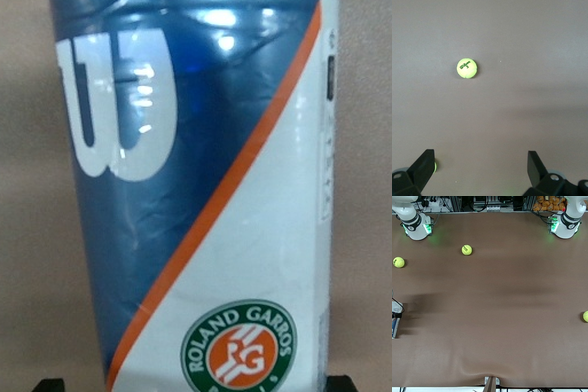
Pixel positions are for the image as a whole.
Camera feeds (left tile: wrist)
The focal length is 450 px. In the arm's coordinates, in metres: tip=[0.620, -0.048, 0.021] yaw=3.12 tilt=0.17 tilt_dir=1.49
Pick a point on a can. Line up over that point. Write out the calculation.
Can: at (200, 209)
Where the gripper would land: (196, 384)
Offset right in the image ≈ 0.005 m
Offset up in the image ≈ 0.080 m
Image right, in the arm's axes = (cos(yaw), sin(yaw)) = (cos(3.12), sin(3.12)) = (-1.000, 0.022)
Image up, in the arm's axes = (-sin(yaw), cos(yaw)) = (-0.022, -1.000)
Move = offset right · image right + offset up · image up = 0.005 · (-1.000, 0.022) + 0.080 · (-0.022, -1.000) = (-0.007, -0.080) m
New position = tip + move = (0.620, -0.048) + (-0.007, -0.080) = (0.613, -0.128) m
Distance to move = √((-0.007)² + (-0.080)²) = 0.080 m
Already lined up (within 0.02 m)? 0.080 ≥ 0.02, so no
